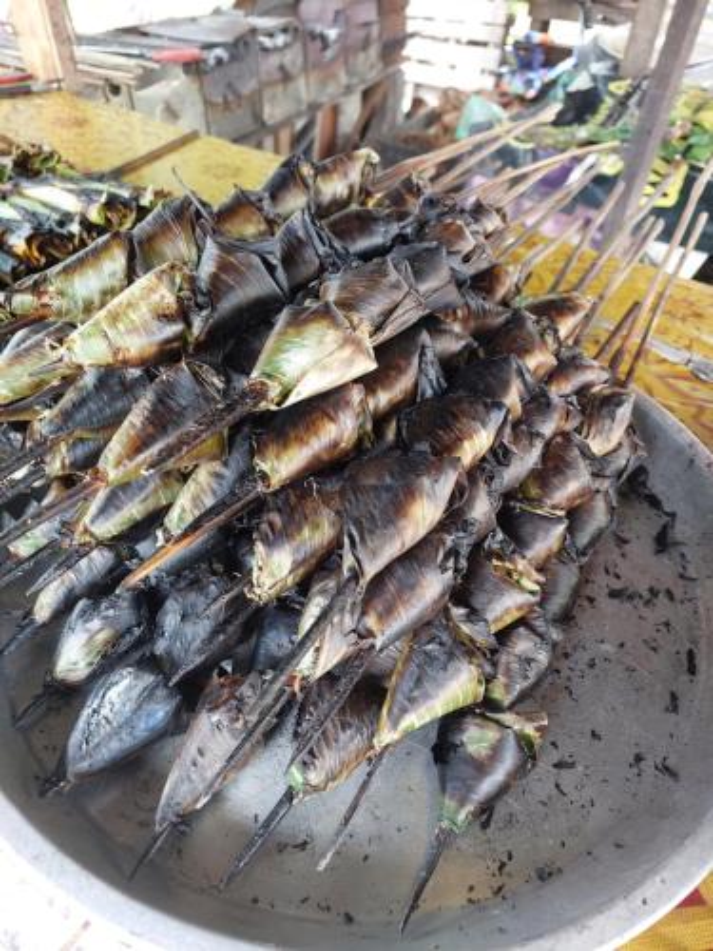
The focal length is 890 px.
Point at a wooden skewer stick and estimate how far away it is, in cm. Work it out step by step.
Location: (442, 155)
Endpoints: (373, 183), (544, 113)
Size in the image = sqrt((544 - 373)^2 + (183 - 113)^2) = 185 px
True size ≈ 18.0 cm
Depth = focal length * true size / size in the image = 890 * 18.0 / 185 = 86.6 cm
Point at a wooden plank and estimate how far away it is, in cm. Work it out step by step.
Location: (457, 29)
Endpoints: (409, 25), (504, 33)
Size in the image = sqrt((504 - 409)^2 + (33 - 25)^2) = 95 px
True size ≈ 31.0 cm
Depth = focal length * true size / size in the image = 890 * 31.0 / 95 = 290.4 cm
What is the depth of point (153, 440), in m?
0.503
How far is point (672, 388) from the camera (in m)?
0.963
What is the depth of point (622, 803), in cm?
57.1
